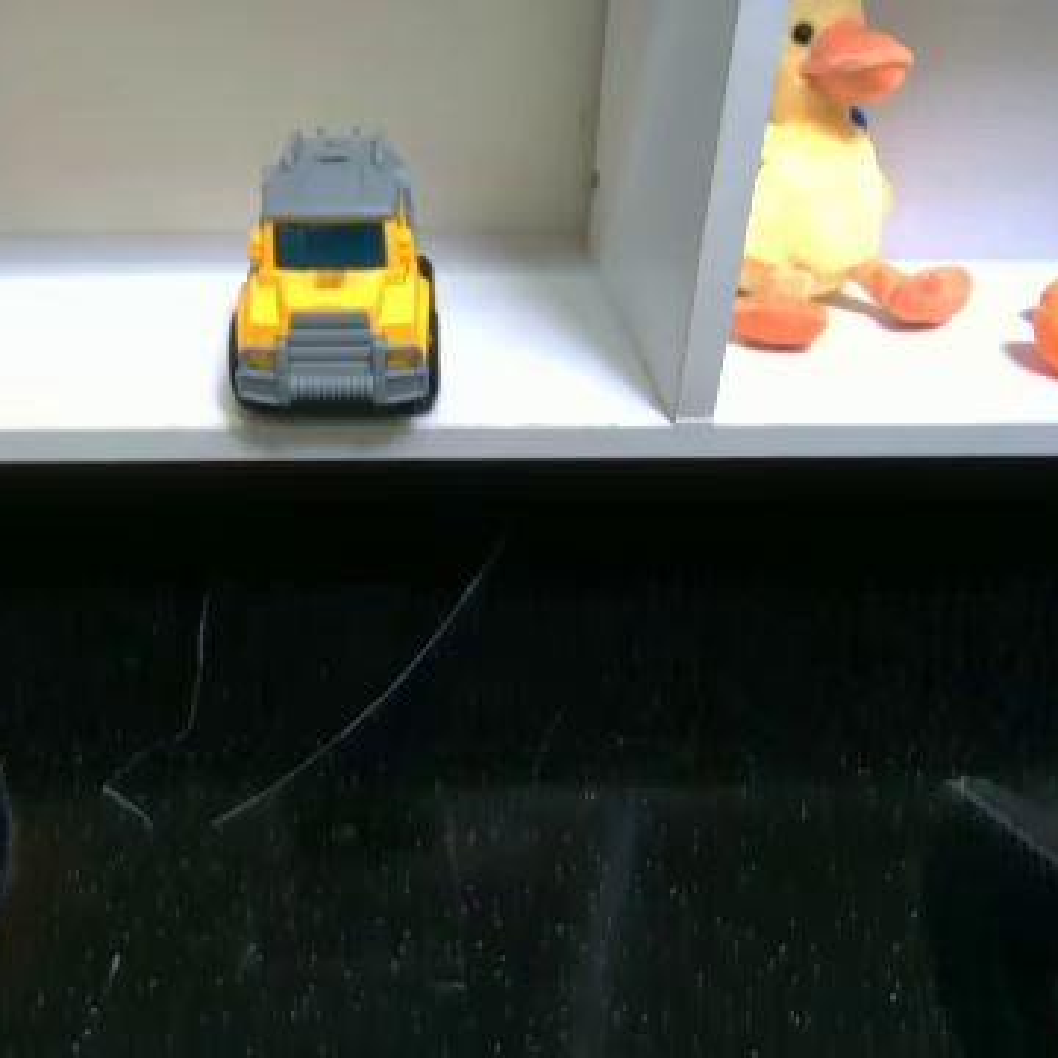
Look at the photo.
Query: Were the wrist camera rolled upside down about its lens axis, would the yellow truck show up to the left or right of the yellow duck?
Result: Right.
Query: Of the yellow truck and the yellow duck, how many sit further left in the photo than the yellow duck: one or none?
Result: One.
